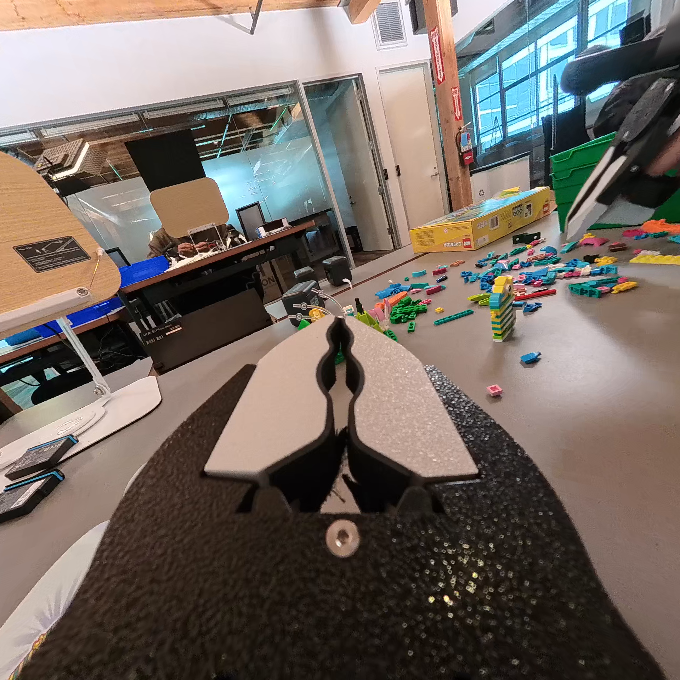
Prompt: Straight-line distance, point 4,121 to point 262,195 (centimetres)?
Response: ~231.2cm.

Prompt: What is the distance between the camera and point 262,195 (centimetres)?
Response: ~373.1cm.

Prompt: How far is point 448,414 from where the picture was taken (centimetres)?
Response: ~7.8cm.

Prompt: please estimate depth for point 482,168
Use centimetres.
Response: ~410.5cm.

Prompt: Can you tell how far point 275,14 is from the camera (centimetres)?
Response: ~328.5cm.

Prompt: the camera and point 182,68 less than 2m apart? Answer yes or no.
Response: No.

